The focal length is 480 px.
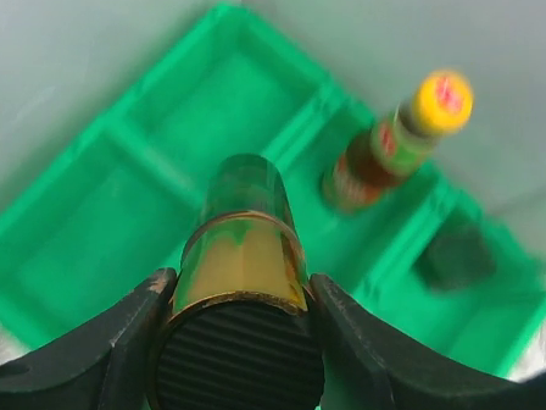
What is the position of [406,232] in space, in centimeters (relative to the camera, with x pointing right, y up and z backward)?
(10.3, -2.2, -37.6)

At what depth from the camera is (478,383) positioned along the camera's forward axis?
0.217ft

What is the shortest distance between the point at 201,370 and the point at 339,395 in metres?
0.03

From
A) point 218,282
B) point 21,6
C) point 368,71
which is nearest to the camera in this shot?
point 218,282

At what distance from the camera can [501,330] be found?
0.40 m

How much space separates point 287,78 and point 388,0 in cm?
12.0

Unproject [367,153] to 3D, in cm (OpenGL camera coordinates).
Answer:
(6.6, 3.6, -34.4)

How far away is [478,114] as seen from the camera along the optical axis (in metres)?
0.39

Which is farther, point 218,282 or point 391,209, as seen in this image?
point 391,209

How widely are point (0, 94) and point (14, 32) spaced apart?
4.3 cm

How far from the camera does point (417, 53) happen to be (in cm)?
38.6

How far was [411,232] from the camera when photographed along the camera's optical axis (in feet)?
1.24

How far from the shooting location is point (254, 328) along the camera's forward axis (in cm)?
10.5

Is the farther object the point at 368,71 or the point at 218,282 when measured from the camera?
the point at 368,71

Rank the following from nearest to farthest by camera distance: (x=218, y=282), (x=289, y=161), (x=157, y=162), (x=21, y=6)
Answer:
(x=218, y=282), (x=21, y=6), (x=157, y=162), (x=289, y=161)

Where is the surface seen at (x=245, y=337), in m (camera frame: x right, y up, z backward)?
(-0.006, -0.029, -0.105)

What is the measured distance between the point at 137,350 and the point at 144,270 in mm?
323

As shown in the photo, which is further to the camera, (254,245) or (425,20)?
(425,20)

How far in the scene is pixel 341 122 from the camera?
0.45 meters

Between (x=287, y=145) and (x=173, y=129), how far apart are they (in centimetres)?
12.5

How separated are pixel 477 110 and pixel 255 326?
1.132 feet

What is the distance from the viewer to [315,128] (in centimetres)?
38.6

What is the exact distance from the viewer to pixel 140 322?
0.10 metres
